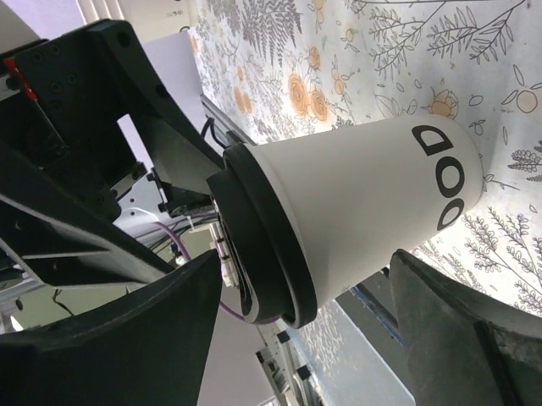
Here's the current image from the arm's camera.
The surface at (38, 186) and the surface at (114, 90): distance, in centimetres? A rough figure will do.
8 cm
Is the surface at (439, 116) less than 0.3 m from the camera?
Yes
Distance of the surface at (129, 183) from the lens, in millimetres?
255 mm
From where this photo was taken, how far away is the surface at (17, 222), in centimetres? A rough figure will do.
19 cm
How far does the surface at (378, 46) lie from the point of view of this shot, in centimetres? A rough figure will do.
22 cm
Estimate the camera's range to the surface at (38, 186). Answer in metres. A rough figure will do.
0.17 m
